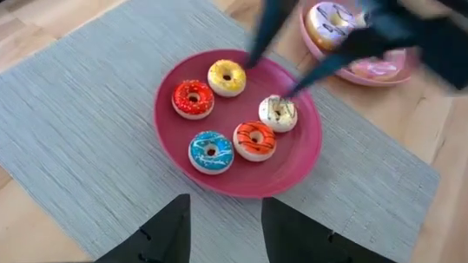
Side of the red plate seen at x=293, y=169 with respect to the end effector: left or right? The red plate seen at x=293, y=169? right.
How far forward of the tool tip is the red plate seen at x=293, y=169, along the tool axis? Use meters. 0.209 m more.
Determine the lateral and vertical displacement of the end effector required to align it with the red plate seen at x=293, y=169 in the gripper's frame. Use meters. It's 0.093 m to the right and 0.067 m down in the gripper's frame.
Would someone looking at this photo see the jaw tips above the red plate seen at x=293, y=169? No.
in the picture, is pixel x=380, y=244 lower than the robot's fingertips Yes.
